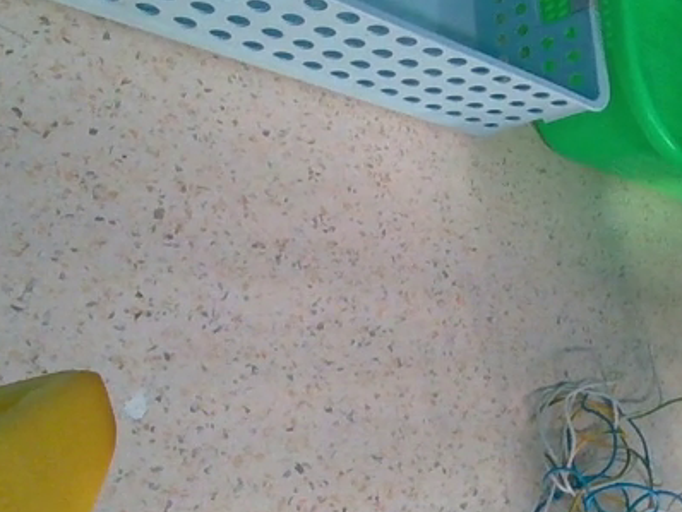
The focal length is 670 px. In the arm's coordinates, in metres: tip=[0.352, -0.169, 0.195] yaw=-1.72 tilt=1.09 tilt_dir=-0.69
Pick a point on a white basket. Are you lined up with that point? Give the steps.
White basket: at (461, 26)
Going straight down, the gripper lands at: (46, 424)
Gap right in the picture: about 0.186 m
Gap up in the picture: about 0.235 m
Picture right, in the arm's axes = (cos(yaw), sin(yaw)) = (cos(-1.72), sin(-1.72)) = (-0.149, -0.989)
Picture up, in the arm's axes = (-sin(yaw), cos(yaw)) = (0.989, -0.149)
Move = gap right * picture right + gap up * picture up = 0.186 * (-0.149, -0.989) + 0.235 * (0.989, -0.149) = (0.205, -0.219) m
Goal = tip + move = (0.352, -0.169) + (0.205, -0.219) = (0.557, -0.388) m
Distance to move = sqrt(0.205^2 + (-0.219)^2) = 0.300 m
Lined up (within 0.02 m)? 0.300 >= 0.02, so no
